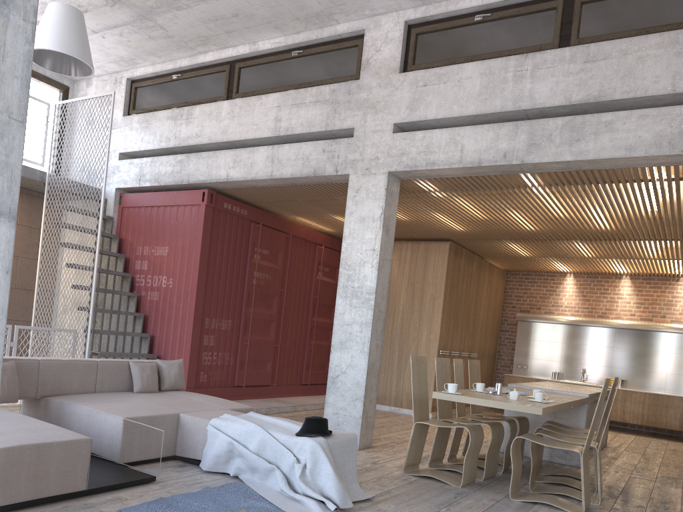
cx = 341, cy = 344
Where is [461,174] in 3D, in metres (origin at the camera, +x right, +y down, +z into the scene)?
(1.34, -1.91, 6.57)

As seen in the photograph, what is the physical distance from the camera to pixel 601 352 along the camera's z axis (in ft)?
40.6

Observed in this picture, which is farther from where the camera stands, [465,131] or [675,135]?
[465,131]

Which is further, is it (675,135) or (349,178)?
(349,178)

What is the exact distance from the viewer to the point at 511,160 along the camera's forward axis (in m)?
6.03

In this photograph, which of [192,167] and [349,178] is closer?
[349,178]

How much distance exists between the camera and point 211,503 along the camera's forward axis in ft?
13.6

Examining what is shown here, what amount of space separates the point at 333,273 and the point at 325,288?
42 cm

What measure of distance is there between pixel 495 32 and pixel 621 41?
1.33m

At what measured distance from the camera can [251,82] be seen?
8.03 metres

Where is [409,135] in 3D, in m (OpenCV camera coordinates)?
(0.78, -2.37, 6.64)

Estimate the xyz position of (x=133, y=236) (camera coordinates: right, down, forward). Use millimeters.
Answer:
(-3254, -1688, 9161)

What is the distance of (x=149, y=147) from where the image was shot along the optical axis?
350 inches

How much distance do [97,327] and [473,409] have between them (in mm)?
6020

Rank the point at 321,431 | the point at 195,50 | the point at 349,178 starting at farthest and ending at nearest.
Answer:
the point at 195,50 → the point at 349,178 → the point at 321,431

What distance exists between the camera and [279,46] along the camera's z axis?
7672 mm

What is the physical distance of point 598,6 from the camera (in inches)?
227

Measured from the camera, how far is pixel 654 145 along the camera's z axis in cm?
536

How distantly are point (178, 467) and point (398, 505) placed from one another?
6.45 ft

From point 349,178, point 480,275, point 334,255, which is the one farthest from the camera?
point 480,275

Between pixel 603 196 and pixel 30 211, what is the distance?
27.6 ft

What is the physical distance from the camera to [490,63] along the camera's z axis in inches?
244

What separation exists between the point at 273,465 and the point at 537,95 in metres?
4.49
